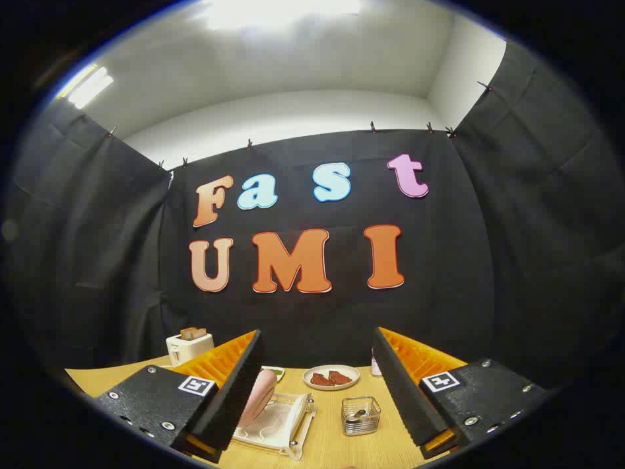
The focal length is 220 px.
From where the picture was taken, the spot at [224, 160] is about 112.9 centimeters away.
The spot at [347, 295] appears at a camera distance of 79.9 centimeters.
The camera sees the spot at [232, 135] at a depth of 146.4 centimeters.
